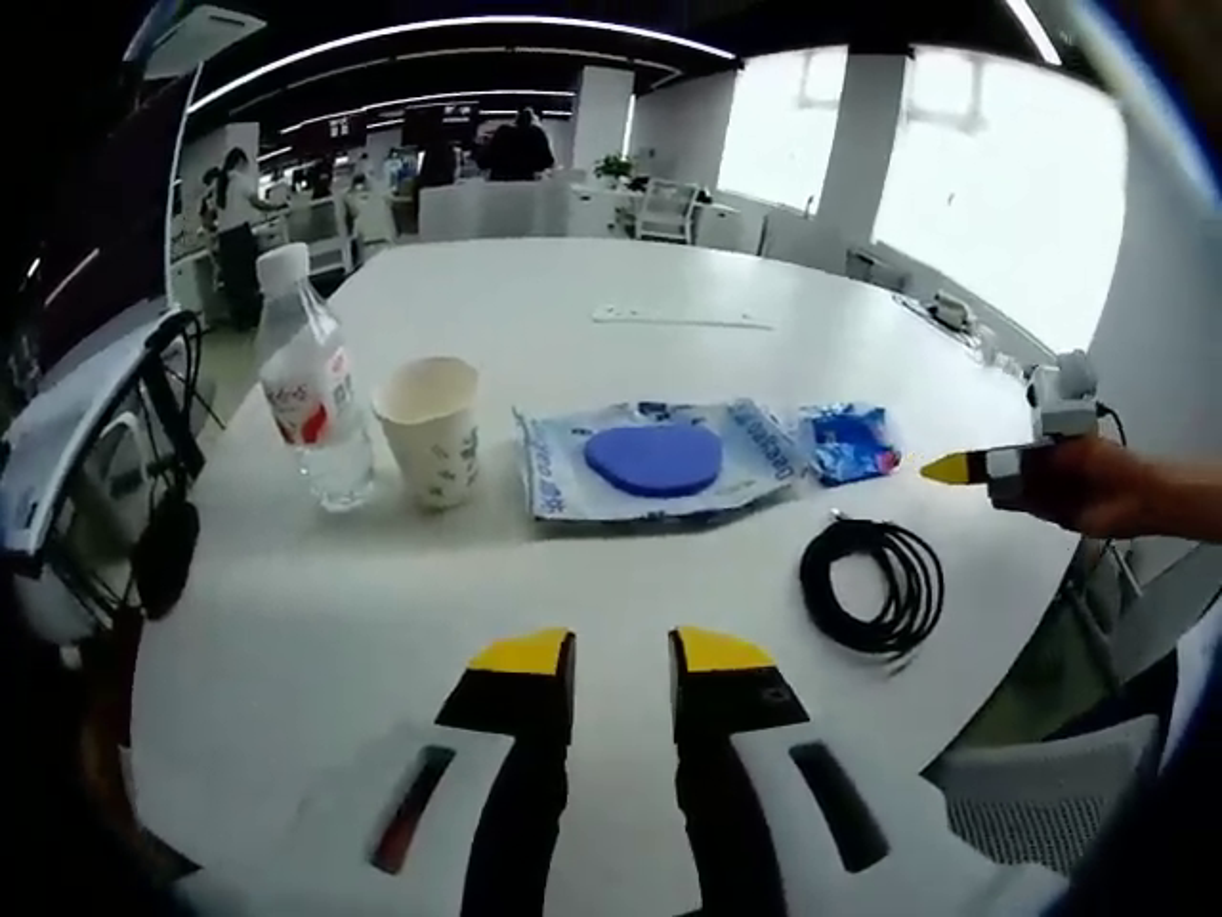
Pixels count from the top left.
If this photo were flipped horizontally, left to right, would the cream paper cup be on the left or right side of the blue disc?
right

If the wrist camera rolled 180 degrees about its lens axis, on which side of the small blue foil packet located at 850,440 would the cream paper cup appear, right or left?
right

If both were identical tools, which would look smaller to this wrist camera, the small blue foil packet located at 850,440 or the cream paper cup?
the small blue foil packet

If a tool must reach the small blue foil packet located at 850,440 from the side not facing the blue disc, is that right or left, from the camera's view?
right

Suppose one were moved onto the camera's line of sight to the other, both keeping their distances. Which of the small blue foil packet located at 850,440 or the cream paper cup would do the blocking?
the cream paper cup

